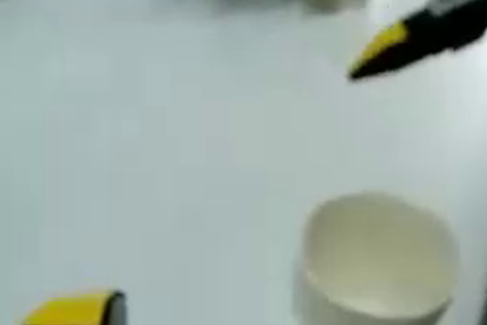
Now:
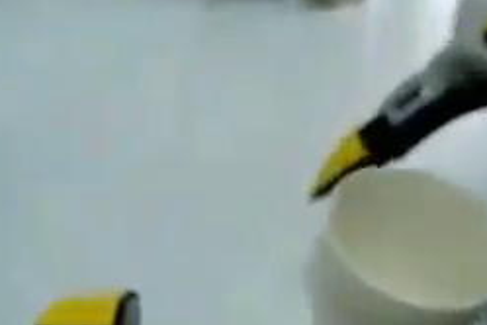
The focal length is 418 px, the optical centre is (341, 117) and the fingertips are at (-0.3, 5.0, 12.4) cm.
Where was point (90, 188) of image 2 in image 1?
[98, 205]
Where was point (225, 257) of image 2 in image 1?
[222, 265]
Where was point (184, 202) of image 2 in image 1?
[185, 215]
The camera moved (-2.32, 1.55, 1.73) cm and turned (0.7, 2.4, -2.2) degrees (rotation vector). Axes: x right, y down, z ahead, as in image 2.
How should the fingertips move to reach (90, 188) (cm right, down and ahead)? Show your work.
In image 1: (98, 205)
Lens distortion: too large to triangulate
Estimated depth ≈ 27.8 cm
Right of the camera ≈ -19.4 cm
Down from the camera ≈ 5.5 cm
Offset = (right, down, depth) - fingertips = (-19.4, 5.5, 27.8) - (-0.3, 5.0, 12.4) = (-19.1, 0.5, 15.4) cm
Between the fingers? no
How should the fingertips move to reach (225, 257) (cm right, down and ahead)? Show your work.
In image 1: (222, 265)
Lens distortion: significant, but it mostly cancels in the depth
With the camera's turn undone = (222, 265) rotated by (-0.7, -2.4, 2.2) degrees = (196, 268)
Parallax in x = 196 - 225 = -29 px
Pixels from centre = 196 - 341 = -145 px
Depth = (focal length * move right - pixels from centre * move ahead) / parallax = (418 * (-2.32) - (-145) * 1.73) / (-29) = (-969.76 - (-250.85)) / (-29) = -718.91 / (-29) = 24.8 cm
Right of the camera ≈ -7.3 cm
Down from the camera ≈ 8.9 cm
Offset = (right, down, depth) - fingertips = (-7.3, 8.9, 24.8) - (-0.3, 5.0, 12.4) = (-7.0, 3.9, 12.4) cm
Between the fingers? no
